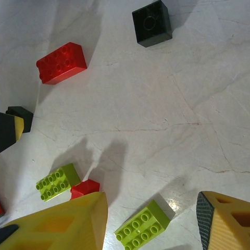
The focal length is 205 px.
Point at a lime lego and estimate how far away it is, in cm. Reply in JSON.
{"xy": [142, 225], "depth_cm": 23.0}
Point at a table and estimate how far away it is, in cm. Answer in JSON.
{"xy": [164, 141], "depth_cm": 22.7}
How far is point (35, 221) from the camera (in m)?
0.065
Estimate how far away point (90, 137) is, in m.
0.270
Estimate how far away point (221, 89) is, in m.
0.197
